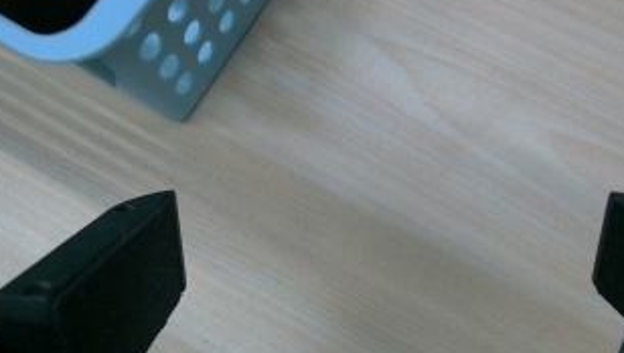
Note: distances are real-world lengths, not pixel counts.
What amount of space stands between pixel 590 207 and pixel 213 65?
0.165 meters

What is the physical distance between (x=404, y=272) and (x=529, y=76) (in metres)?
0.100

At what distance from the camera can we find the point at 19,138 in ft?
0.655

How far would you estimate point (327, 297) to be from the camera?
174 millimetres

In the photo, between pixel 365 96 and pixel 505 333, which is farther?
pixel 365 96

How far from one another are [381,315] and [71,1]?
172 millimetres

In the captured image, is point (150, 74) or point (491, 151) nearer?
point (150, 74)

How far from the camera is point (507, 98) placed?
0.182 meters

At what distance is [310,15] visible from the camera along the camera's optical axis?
198 millimetres

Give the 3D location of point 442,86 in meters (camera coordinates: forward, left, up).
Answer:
(0.185, -0.056, 0.039)

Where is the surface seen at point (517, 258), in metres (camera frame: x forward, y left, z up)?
(0.169, -0.082, -0.033)

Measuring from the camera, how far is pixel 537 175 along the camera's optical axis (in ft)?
0.571

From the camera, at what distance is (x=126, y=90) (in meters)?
0.152

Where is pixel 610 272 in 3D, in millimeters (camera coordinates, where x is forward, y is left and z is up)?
(83, -60, -19)

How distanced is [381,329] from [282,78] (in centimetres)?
11.2

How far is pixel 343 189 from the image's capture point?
18.1 cm

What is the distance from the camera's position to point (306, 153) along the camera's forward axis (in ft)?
0.609

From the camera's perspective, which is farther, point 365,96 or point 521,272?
point 365,96

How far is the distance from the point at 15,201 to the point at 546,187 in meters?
0.221

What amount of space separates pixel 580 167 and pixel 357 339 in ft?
0.377

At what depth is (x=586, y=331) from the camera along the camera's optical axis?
0.161m
